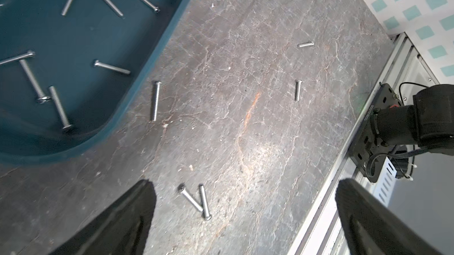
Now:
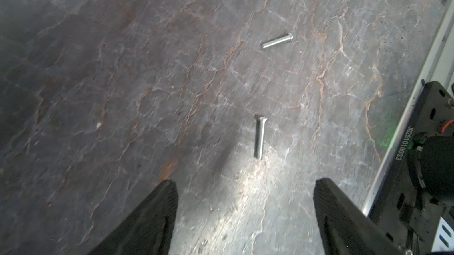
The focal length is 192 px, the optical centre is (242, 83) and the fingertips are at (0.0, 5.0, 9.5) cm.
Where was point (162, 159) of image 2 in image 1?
[255, 90]
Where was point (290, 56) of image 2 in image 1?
[311, 54]
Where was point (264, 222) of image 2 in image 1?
[299, 132]
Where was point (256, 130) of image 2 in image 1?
[295, 87]
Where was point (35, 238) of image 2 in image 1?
[207, 110]
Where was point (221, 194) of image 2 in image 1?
[280, 114]
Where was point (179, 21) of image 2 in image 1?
[261, 27]
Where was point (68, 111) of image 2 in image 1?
[217, 59]
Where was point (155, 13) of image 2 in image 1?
[251, 21]
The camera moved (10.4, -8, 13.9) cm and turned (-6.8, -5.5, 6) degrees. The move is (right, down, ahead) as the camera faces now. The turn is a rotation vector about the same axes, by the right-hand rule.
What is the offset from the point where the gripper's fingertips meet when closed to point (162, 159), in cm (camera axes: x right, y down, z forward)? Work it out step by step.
Same point in image 1: (255, 90)
Lens distortion: small
Without the rotation = (255, 90) rotated by (6.8, 5.5, -6) degrees = (273, 65)
Disparity in x = 273 - 162 = 111 px
Pixels from centre = 273 - 242 = 31 px
Depth = (focal length * move right - pixels from centre * move ahead) / disparity = (192 * 10.4 - 31 * 13.9) / 111 = (1996.8 - 430.9) / 111 = 1565.9 / 111 = 14.1 cm
Right of the camera ≈ -5.9 cm
Down from the camera ≈ 5.3 cm
Offset = (right, down, depth) - fingertips = (-5.9, 5.3, 14.1) - (0.0, 5.0, 9.5) = (-5.9, 0.3, 4.6) cm
If I closed now, would that point be between the fingertips? no
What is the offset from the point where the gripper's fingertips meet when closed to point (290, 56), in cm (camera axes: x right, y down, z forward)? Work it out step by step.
Same point in image 1: (311, 54)
Lens distortion: small
Without the rotation = (311, 54) rotated by (6.8, 5.5, -6) degrees = (330, 20)
Disparity in x = 330 - 290 = 40 px
Pixels from centre = 330 - 242 = 88 px
Depth = (focal length * move right - pixels from centre * move ahead) / disparity = (192 * 10.4 - 88 * 13.9) / 40 = (1996.8 - 1223.2) / 40 = 773.6 / 40 = 19.3 cm
Right of the camera ≈ 4.8 cm
Down from the camera ≈ -2.5 cm
Offset = (right, down, depth) - fingertips = (4.8, -2.5, 19.3) - (0.0, 5.0, 9.5) = (4.8, -7.5, 9.8) cm
If I closed now, would that point be between the fingertips? no
